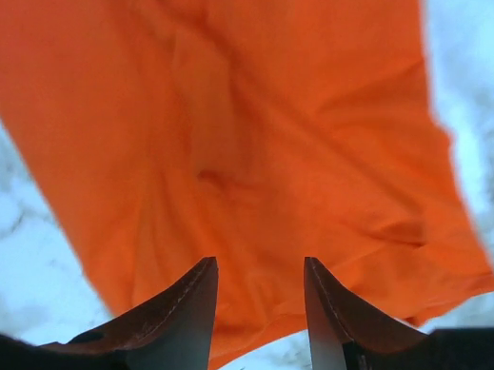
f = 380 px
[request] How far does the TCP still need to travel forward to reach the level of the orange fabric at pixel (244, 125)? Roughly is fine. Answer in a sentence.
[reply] The gripper's remaining advance to be level with the orange fabric is 0.08 meters.
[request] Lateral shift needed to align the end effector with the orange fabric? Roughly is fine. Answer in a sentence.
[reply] Taken left-right from the claw, the orange fabric is located 0.01 meters left.
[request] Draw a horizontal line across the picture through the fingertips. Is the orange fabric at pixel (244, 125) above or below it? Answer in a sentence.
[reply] The orange fabric at pixel (244, 125) appears above the fingertips in the picture.
